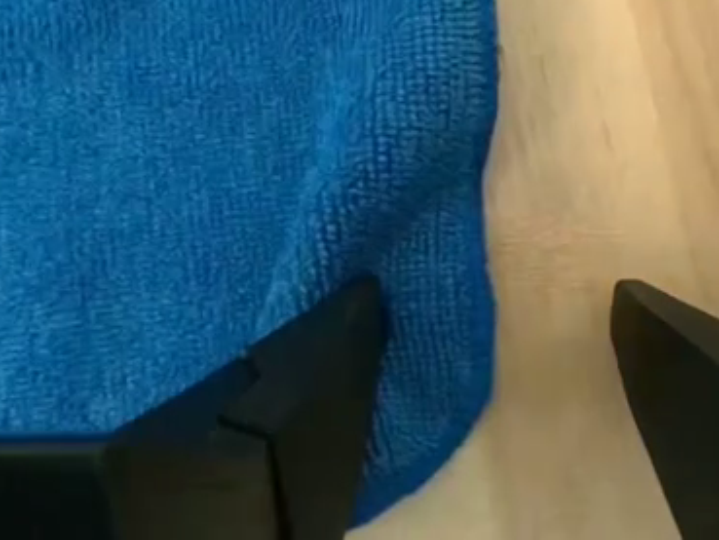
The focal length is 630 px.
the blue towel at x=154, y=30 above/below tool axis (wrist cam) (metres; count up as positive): 0.05
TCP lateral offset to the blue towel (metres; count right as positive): -0.06
